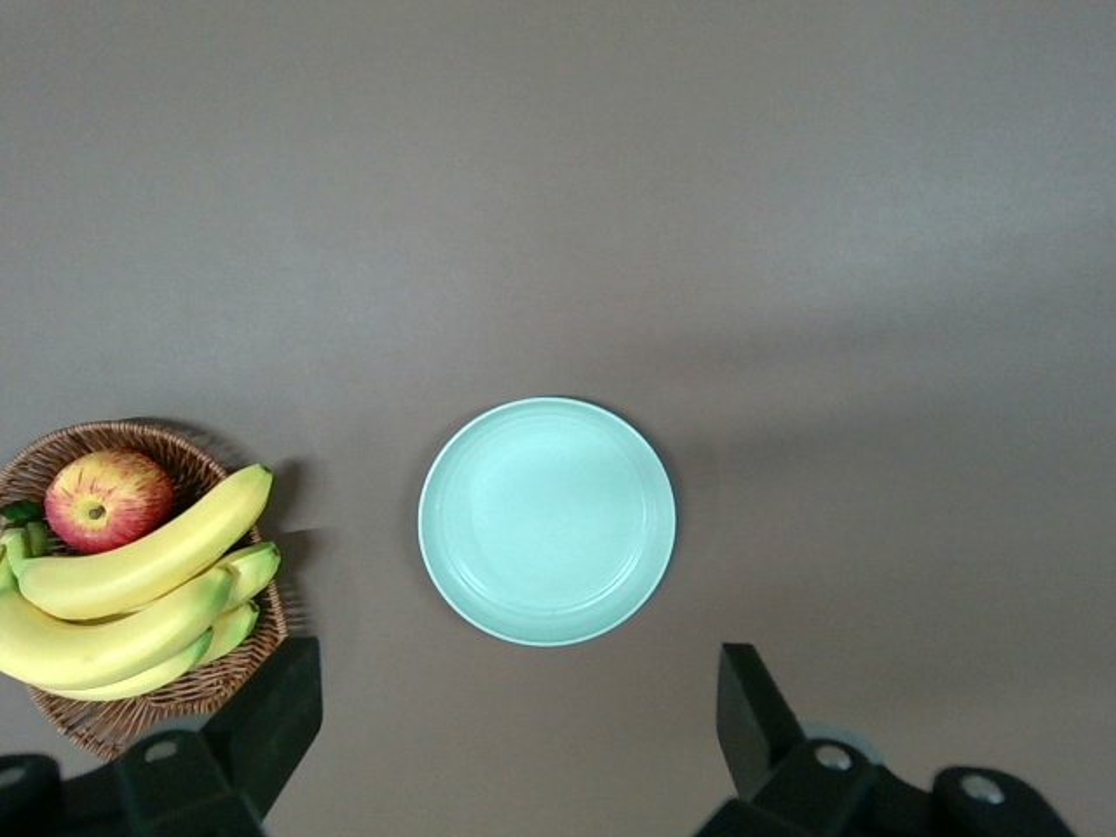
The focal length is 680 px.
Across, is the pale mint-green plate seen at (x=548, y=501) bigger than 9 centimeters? Yes
